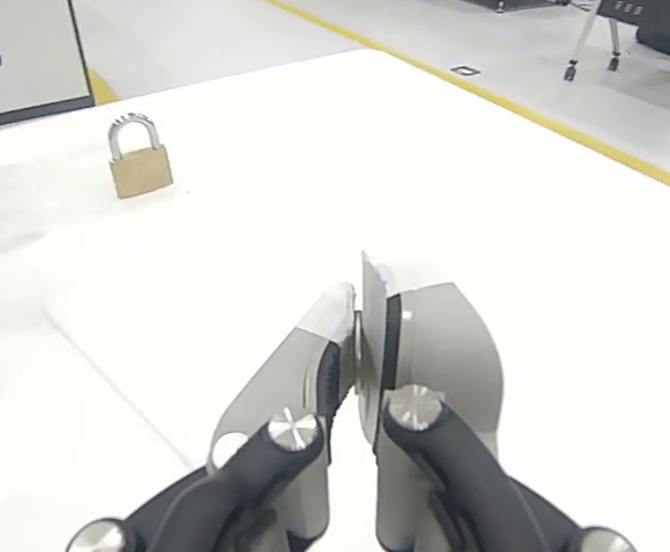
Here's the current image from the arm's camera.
- camera to the silver shackle seen at <153, 134> distance pls
Reply in plain English.
- Depth: 42.6 cm.
- How much farther into the scene does the point at <241, 31> lie than the point at <411, 424>? Reply in plain English.
- I'd say 282.0 cm.
- is the point at <566, 362> nearer to camera compared to the point at <666, 191>
Write 1 for yes and 0 for no.
- 1
- Guess how far the point at <629, 394> is from the lens. Reply in plain English.
- About 28.7 cm.
